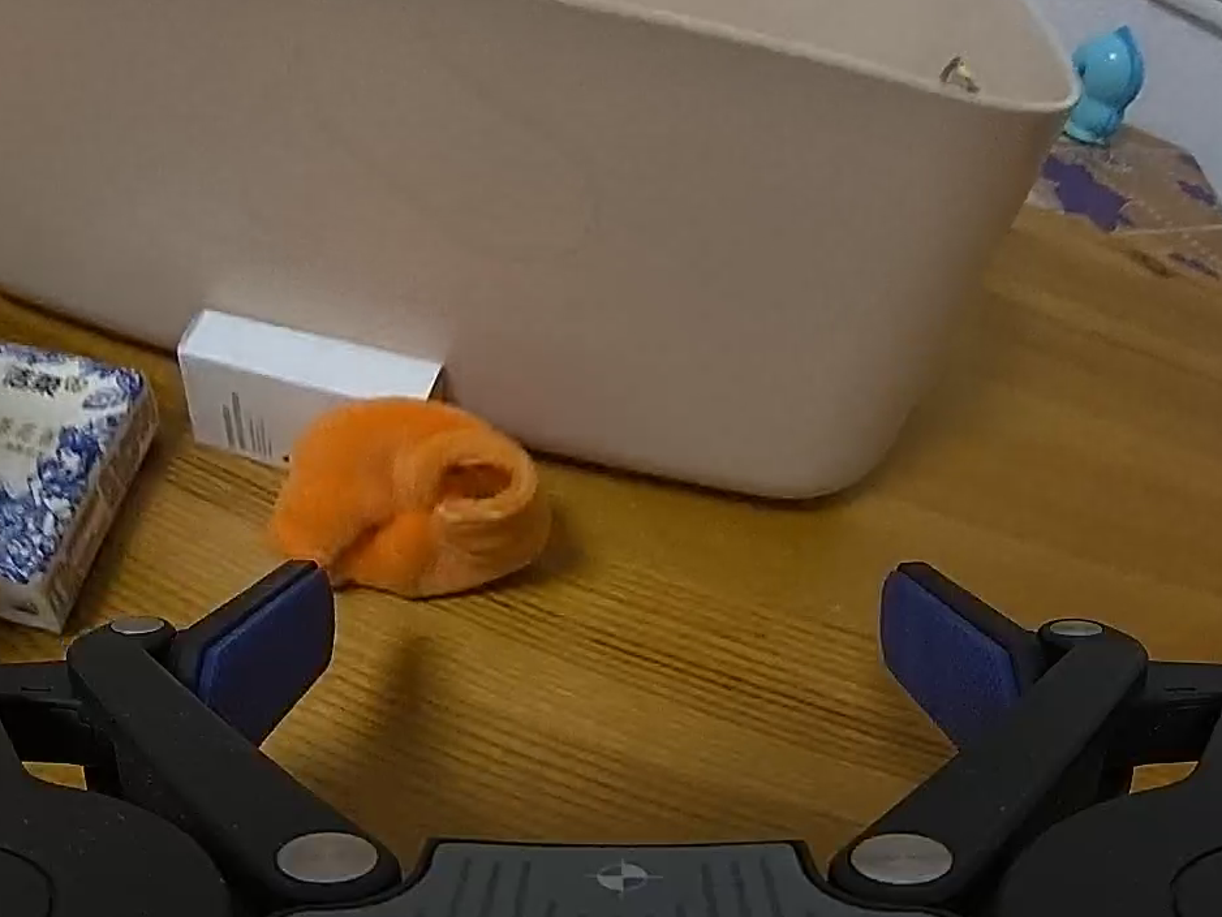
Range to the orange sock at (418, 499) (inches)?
Somewhere near 6.7 in.

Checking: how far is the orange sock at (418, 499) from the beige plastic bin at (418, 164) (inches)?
Just about 2.4 in.

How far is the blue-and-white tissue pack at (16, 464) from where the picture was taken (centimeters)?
Its depth is about 16.7 cm.

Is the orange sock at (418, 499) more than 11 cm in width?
No

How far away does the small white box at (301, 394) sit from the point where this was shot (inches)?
Estimated at 7.6 in.

